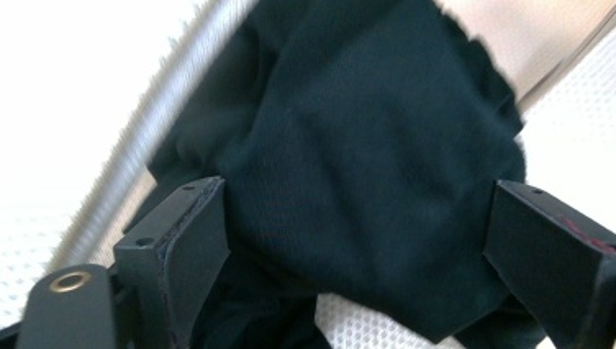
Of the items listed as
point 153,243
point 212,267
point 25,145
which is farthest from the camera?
point 25,145

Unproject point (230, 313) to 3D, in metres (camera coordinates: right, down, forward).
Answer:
(-0.025, 0.045, 0.115)

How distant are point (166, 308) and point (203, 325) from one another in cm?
5.3

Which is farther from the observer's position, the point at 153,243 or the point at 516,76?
the point at 516,76

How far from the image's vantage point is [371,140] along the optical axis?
3.53 inches

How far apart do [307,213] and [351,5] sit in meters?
0.054

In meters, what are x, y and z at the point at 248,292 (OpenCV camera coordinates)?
(-0.019, 0.037, 0.112)

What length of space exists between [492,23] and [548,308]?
0.229 m

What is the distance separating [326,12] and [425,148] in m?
0.043

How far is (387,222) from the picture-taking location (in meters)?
0.090

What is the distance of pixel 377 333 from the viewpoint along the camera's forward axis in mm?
153

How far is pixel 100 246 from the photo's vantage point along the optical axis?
0.157 meters

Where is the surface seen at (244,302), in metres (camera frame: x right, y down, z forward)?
(-0.020, 0.042, 0.116)

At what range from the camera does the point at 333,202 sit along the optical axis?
9.1cm

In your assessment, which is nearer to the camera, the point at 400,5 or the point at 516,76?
the point at 400,5

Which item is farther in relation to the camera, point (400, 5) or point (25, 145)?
point (25, 145)

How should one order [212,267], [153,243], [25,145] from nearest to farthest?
[153,243] < [212,267] < [25,145]

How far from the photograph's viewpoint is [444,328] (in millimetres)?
94

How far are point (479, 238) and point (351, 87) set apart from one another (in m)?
0.053

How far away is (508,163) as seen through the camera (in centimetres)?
9.2

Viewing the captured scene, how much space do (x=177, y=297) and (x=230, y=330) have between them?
54 mm

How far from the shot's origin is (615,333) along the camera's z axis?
0.060 m

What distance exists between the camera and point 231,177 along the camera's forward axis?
9.3 cm
